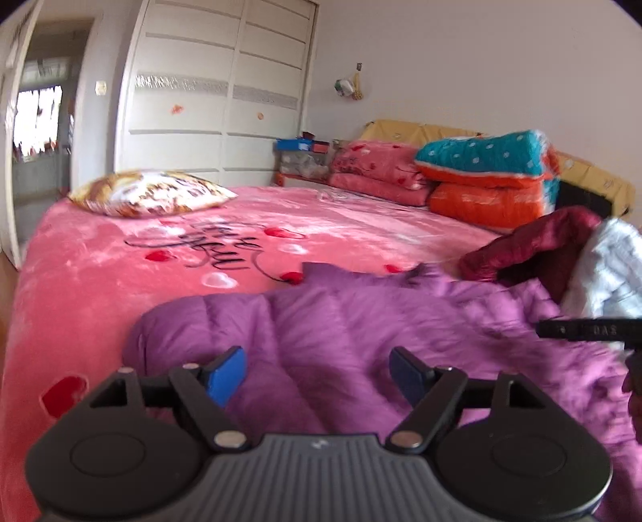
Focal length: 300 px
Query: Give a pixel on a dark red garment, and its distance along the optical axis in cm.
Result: x=534, y=245, 40cm
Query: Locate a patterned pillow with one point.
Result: x=153, y=193
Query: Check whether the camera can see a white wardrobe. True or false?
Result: True
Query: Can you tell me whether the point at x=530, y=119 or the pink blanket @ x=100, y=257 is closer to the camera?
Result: The pink blanket @ x=100, y=257
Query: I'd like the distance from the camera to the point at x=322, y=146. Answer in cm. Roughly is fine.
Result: 215cm
